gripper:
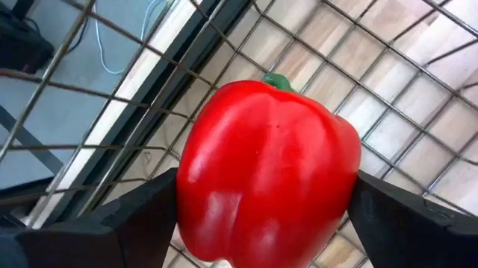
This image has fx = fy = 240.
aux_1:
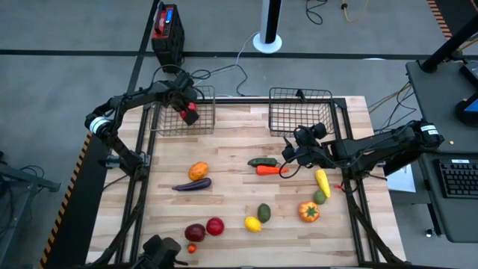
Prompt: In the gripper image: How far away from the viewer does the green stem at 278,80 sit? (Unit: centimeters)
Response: 11.5 cm

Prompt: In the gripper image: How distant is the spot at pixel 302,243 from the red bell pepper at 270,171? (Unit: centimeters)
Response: 3.0 cm

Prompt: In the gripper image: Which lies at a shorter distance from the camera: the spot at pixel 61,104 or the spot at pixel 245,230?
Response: the spot at pixel 245,230

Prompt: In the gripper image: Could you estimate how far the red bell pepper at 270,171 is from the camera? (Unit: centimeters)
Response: 8.3 cm

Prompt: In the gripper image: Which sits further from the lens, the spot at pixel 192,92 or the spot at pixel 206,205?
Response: the spot at pixel 192,92

